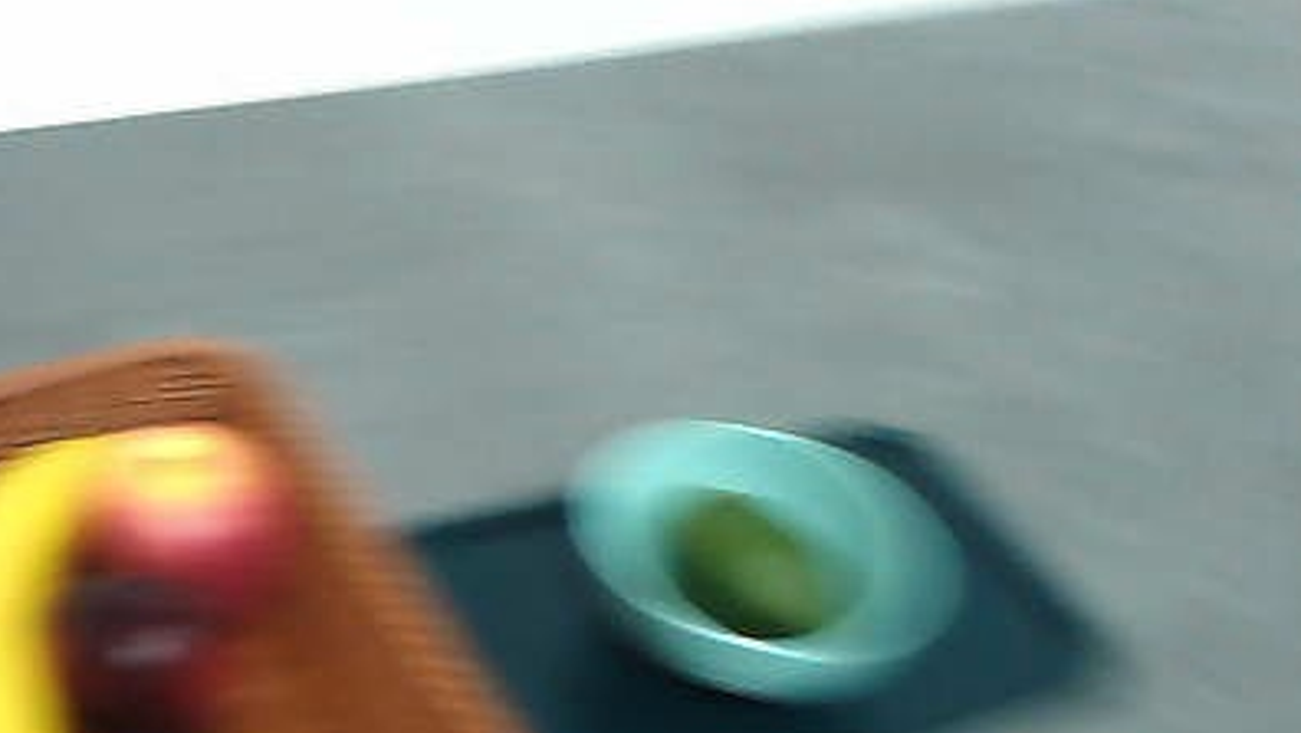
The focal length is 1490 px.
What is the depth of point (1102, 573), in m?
0.636
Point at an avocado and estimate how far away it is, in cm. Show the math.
Pixel: (750, 573)
Edges: (685, 510), (806, 631)
Size in the image = sqrt((806 - 685)**2 + (631 - 510)**2) = 171 px
True size ~ 6.7 cm
Depth = focal length * true size / size in the image = 1490 * 6.7 / 171 = 58.4 cm
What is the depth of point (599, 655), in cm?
58.3
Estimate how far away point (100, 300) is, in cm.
71.6
